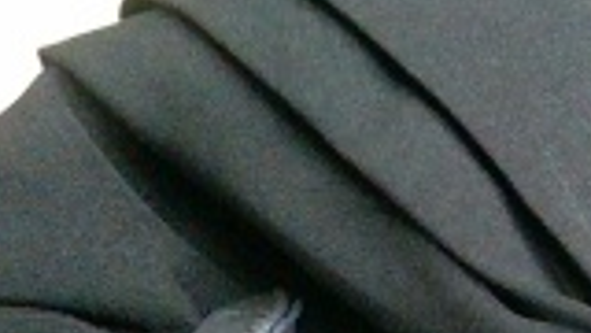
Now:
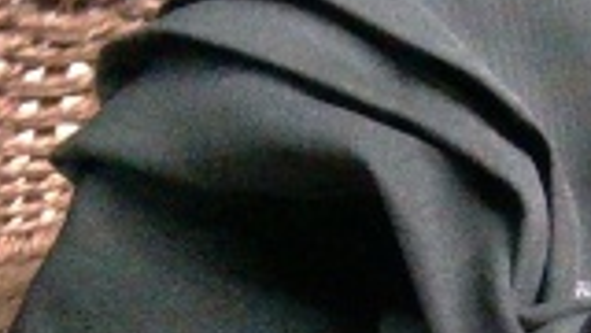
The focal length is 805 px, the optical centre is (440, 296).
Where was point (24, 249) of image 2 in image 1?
out of view
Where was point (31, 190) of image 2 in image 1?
out of view
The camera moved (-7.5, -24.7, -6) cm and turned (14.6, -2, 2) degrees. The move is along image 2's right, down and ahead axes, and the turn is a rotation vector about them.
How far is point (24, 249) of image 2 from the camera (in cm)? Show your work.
Match in image 1: out of view, so can't triangulate
Estimated depth ~ 27.0 cm
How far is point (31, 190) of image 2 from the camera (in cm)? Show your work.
Match in image 1: out of view, so can't triangulate
Estimated depth ~ 25.1 cm
